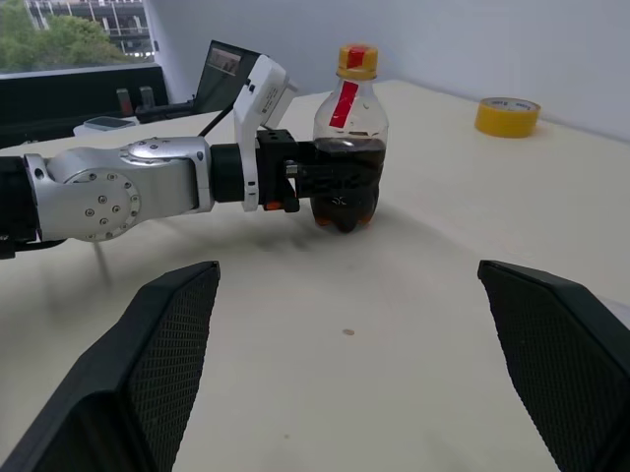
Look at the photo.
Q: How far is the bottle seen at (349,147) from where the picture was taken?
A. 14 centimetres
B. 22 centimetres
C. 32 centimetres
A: C
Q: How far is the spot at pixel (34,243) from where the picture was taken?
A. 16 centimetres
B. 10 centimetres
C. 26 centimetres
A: C
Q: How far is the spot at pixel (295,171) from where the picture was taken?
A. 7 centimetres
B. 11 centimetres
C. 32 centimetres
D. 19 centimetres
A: C
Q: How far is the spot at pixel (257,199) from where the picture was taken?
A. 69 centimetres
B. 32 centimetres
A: B
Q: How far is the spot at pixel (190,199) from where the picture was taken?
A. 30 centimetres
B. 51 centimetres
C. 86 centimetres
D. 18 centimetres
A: A
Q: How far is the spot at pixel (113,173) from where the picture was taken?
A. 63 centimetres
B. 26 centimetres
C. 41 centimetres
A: B
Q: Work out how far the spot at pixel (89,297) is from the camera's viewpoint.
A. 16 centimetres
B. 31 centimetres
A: B
